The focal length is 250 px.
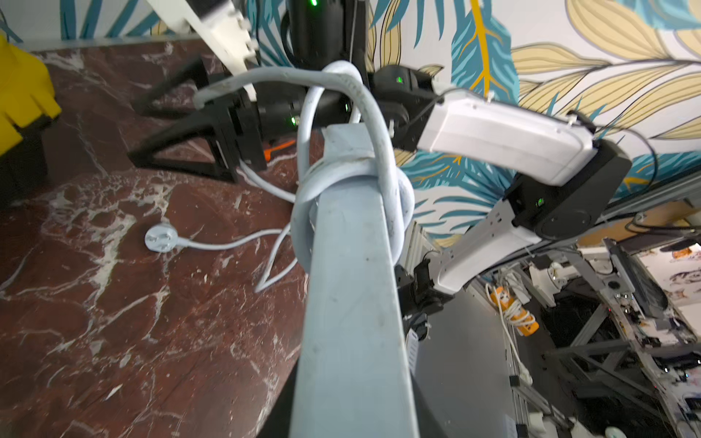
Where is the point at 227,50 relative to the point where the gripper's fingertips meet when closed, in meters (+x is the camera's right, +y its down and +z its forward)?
(-0.096, -0.173, 0.096)

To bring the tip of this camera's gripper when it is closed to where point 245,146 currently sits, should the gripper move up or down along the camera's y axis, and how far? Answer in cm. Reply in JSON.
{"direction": "up", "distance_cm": 11.1}

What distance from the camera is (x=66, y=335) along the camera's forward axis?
26.2 cm

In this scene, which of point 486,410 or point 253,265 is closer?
point 253,265

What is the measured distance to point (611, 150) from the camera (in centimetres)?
24.9

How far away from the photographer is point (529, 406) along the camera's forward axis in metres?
0.75

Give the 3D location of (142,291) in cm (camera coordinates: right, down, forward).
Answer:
(-26.8, 8.9, 31.8)

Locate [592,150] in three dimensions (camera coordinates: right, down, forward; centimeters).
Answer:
(25.6, -6.7, 25.8)

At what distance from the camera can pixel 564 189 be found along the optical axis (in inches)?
11.30

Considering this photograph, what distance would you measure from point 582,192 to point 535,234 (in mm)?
79

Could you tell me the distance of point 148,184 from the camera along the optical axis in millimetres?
379

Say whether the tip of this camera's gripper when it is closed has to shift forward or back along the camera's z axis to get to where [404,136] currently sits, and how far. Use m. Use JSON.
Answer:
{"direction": "forward", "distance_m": 0.162}

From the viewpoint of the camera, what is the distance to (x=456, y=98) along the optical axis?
9.74 inches

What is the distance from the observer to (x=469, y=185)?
2.333 ft

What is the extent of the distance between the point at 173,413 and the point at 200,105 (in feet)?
1.06

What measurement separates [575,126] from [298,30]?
0.990ft

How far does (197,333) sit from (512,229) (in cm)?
45.7

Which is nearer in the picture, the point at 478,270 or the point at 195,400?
the point at 195,400

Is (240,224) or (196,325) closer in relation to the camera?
(196,325)

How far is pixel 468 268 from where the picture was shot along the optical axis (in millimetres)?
426

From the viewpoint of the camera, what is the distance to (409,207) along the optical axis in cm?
11.9

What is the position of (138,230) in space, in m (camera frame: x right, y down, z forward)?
(-0.297, 0.016, 0.345)

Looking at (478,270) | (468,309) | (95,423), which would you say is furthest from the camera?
(468,309)

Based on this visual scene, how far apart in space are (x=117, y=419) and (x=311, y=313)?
34.7 centimetres

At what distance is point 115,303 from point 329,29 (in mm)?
373

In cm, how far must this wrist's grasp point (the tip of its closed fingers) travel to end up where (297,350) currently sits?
35.6

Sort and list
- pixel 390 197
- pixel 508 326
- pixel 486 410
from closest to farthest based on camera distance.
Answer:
pixel 390 197, pixel 486 410, pixel 508 326
